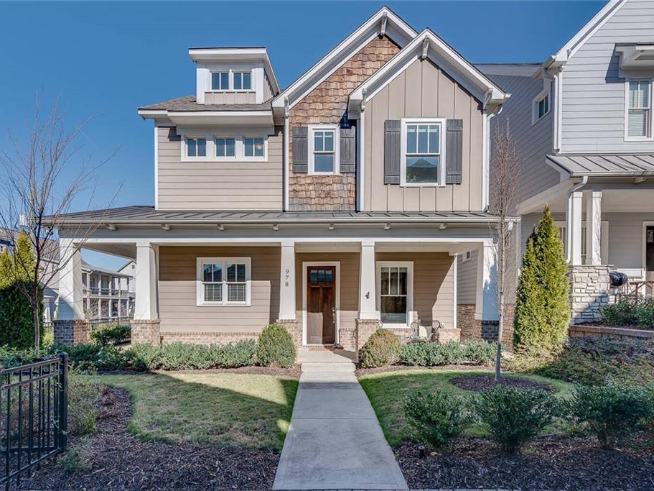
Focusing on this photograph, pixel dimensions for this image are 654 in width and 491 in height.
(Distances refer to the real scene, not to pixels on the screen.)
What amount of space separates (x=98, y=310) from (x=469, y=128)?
33044 millimetres

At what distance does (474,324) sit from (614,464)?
6.63 metres

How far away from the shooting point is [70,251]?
9.69m

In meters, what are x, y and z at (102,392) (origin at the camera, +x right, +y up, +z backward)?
(-3.68, -2.41, -6.50)

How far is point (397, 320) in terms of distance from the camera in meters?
12.2

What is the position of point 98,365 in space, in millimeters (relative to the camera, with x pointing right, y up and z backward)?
(-4925, -2583, -8552)

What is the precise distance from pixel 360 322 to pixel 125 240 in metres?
6.24

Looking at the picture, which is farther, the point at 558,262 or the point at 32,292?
the point at 558,262

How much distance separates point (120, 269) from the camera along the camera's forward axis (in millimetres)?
47676

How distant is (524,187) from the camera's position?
1325cm

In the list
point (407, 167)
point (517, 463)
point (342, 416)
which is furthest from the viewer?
point (407, 167)

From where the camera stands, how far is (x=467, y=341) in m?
9.51

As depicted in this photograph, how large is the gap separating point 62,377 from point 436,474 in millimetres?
4220

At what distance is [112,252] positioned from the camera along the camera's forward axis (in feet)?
38.5

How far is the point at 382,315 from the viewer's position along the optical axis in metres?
12.2

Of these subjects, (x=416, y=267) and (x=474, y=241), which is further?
(x=416, y=267)

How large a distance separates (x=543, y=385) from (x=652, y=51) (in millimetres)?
9473

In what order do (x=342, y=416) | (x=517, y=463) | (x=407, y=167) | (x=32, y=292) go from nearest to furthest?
1. (x=517, y=463)
2. (x=342, y=416)
3. (x=32, y=292)
4. (x=407, y=167)

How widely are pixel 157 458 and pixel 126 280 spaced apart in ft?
173

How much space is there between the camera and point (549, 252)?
9.06 m

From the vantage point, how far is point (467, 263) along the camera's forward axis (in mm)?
13806

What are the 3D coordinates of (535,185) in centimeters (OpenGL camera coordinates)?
(640, 184, -1263)
